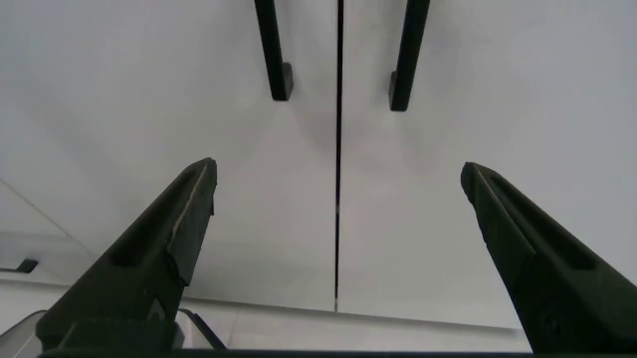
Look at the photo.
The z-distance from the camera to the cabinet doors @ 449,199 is 295 millimeters.
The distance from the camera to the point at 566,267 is 75 millimeters.
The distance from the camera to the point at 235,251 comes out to 434 millimeters.
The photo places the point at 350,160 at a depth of 276 millimeters.
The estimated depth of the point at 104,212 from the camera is 412 millimeters.
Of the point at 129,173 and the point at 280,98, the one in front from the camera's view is the point at 280,98.
